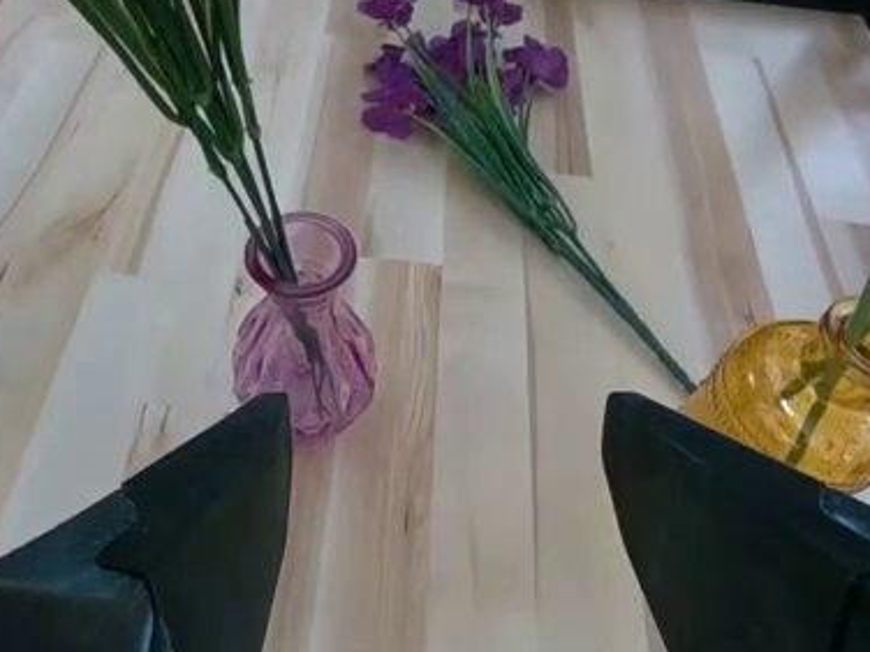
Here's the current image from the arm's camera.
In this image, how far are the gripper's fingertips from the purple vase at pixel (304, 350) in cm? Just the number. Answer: 17.8
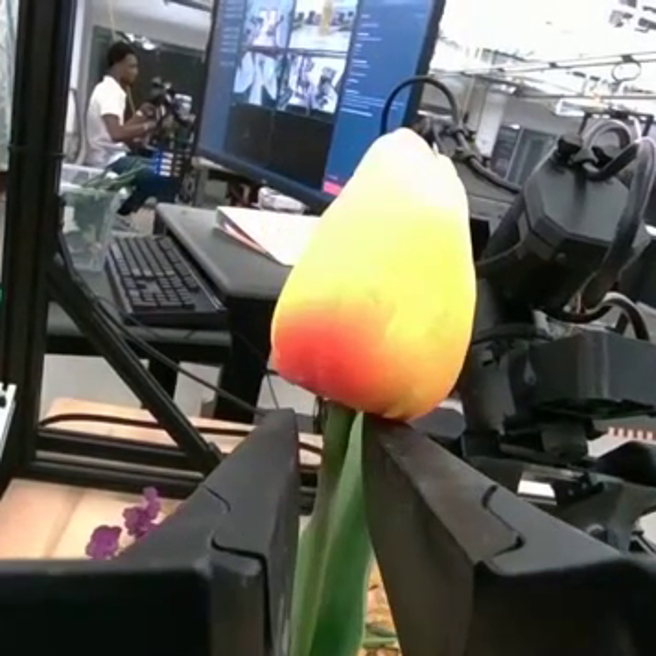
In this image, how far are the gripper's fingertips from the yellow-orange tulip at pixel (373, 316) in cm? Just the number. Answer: 2.5
